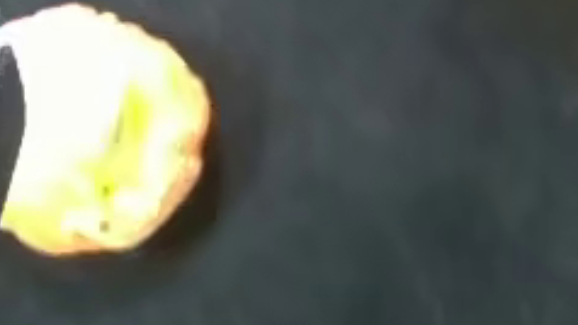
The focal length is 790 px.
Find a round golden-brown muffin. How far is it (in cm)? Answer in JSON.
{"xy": [117, 105], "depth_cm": 22.7}
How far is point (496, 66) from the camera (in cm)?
26.2
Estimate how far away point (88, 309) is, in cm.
25.4
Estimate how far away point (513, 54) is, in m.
0.263
